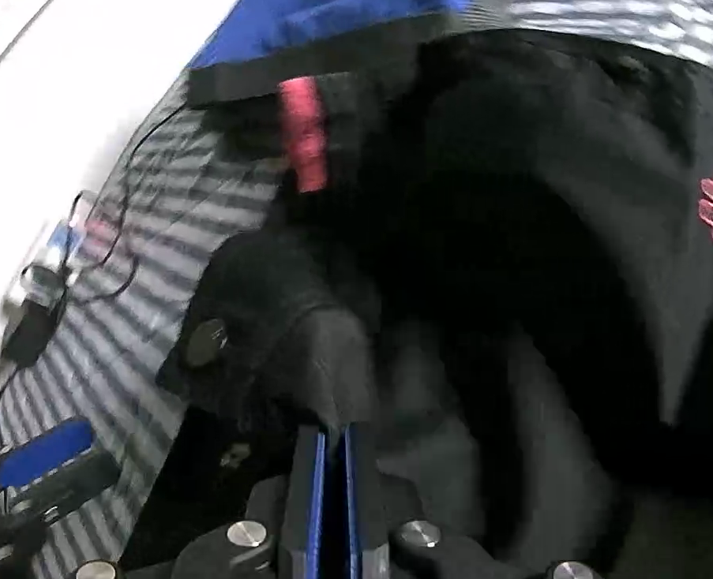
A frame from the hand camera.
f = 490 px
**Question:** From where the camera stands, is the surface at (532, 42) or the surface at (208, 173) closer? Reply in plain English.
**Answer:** Looks like the surface at (532, 42).

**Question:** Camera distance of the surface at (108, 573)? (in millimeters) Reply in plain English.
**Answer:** 58 mm or so.

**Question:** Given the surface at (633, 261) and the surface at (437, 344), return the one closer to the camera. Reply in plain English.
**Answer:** The surface at (633, 261), I think.

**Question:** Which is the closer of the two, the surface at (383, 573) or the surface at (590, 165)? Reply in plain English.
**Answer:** The surface at (383, 573), I think.

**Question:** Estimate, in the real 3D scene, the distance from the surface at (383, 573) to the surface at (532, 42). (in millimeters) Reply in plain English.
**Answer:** My estimate is 198 mm.

